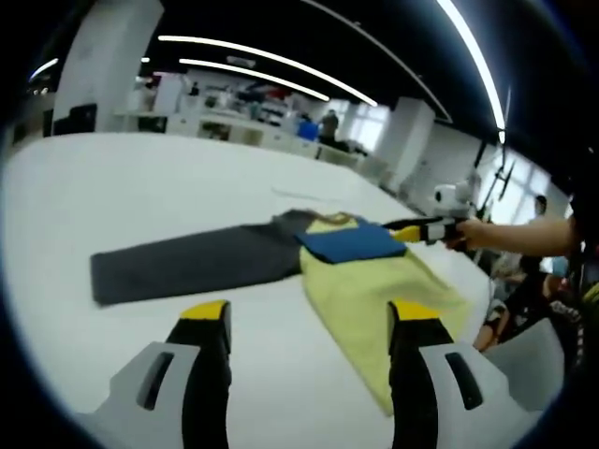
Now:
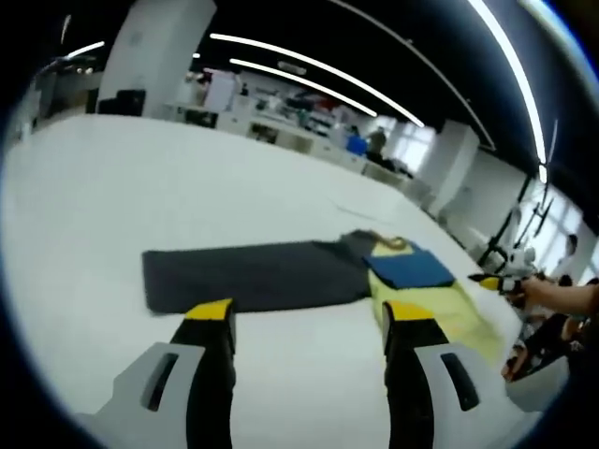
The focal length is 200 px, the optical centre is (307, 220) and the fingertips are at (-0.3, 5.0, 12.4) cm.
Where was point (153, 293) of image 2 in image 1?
[100, 288]
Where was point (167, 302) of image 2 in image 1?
[111, 294]
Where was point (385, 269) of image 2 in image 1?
[319, 245]
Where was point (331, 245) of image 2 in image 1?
[260, 227]
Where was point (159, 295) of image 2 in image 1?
[104, 289]
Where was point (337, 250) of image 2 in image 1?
[265, 230]
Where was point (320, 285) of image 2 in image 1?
[245, 266]
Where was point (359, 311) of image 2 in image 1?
[290, 287]
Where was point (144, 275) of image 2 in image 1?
[92, 274]
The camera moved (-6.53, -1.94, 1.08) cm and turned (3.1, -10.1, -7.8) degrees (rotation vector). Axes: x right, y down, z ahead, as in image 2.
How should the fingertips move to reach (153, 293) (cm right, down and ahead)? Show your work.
Match in image 1: (100, 288)
Lens distortion: too large to triangulate
Depth by eye ≈ 15.0 cm
Right of the camera ≈ -15.9 cm
Down from the camera ≈ 7.6 cm
Offset = (right, down, depth) − fingertips = (-15.9, 7.6, 15.0) − (-0.3, 5.0, 12.4) = (-15.6, 2.6, 2.6) cm
If I closed now, would that point be between the fingertips? no
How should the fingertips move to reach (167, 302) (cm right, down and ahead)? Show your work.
Match in image 1: (111, 294)
Lens distortion: noticeable, but triangulation still works here
With the camera's turn undone = (111, 294) rotated by (-3.1, 10.1, 7.8) degrees = (161, 273)
Shift in y = 273 − 302 = -29 px
Pixels from centre = 273 − 220 = 53 px
Depth = (focal length × move down − pixels from centre × move ahead) / shift = (200 × (-1.94) − 53 × 1.08) / (-29) = (-388 − 57.24) / (-29) = -445.24 / (-29) = 15.4 cm
Right of the camera ≈ -14.4 cm
Down from the camera ≈ 8.4 cm
Offset = (right, down, depth) − fingertips = (-14.4, 8.4, 15.4) − (-0.3, 5.0, 12.4) = (-14.1, 3.4, 3.0) cm
If I closed now, would that point be between the fingertips? no
